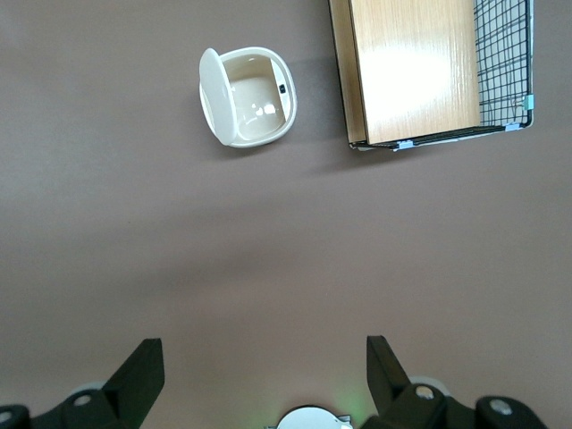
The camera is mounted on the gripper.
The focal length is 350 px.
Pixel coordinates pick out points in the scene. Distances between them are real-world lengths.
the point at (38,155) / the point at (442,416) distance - 30 in
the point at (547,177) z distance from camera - 26 in
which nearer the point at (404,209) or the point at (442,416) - the point at (442,416)
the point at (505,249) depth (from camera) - 27 in
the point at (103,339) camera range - 28 in
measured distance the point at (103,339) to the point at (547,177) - 37 in
